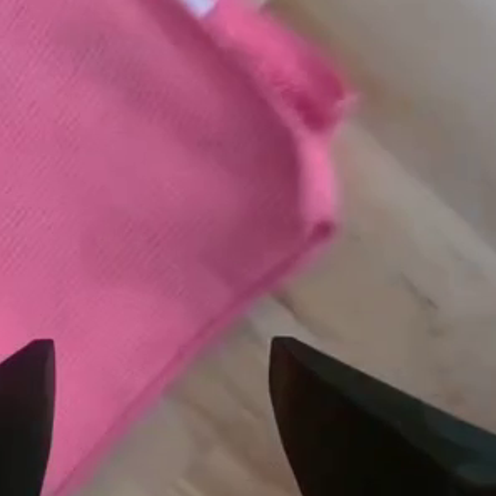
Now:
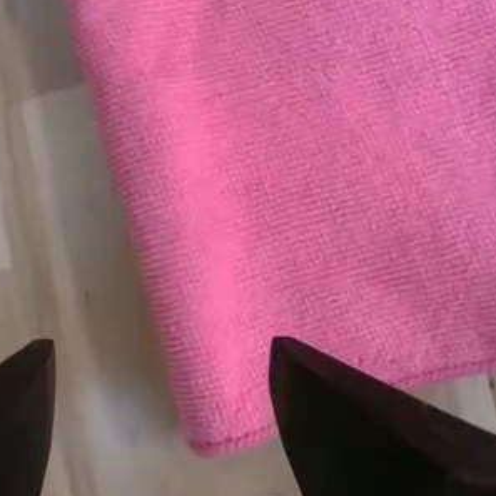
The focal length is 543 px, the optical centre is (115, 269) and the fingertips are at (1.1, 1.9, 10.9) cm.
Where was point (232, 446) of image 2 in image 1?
[71, 483]
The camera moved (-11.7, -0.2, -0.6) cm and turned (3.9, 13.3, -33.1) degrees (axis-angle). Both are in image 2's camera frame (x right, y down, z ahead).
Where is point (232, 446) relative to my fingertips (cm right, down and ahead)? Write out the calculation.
Same point in image 1: (71, 483)
Lens distortion: small
With the camera's turn undone = (71, 483) rotated by (-3.9, -13.3, 33.1) degrees = (-192, 439)
Disparity in x = -192 - 232 = -424 px
Pixels from centre = -192 - 115 = -307 px
Depth = (focal length · move right - pixels from centre · move ahead) / disparity = (543 · (-11.7) - (-307) · (-0.6)) / (-424) = (-6353.1 - 184.2) / (-424) = -6537.3 / (-424) = 15.4 cm
Right of the camera = (x - centre x) · depth / focal length = (232 - 115) · 15.4 / 543 = 3.3 cm
Down from the camera = (y - centre y) · depth / focal length = (446 - 269) · 15.4 / 543 = 5.0 cm
From the fingertips = (right, down, depth) - fingertips = (3.3, 5.0, 15.4) - (1.1, 1.9, 10.9) = (2.2, 3.1, 4.5) cm
If I closed now, would that point be between the fingertips? no
